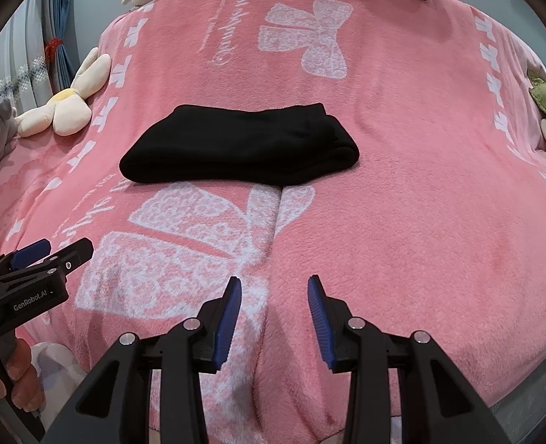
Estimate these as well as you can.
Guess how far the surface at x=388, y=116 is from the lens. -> 33.2 centimeters
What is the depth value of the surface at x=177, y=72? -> 42.1 centimeters
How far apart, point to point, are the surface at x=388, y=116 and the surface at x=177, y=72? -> 48.2 centimeters
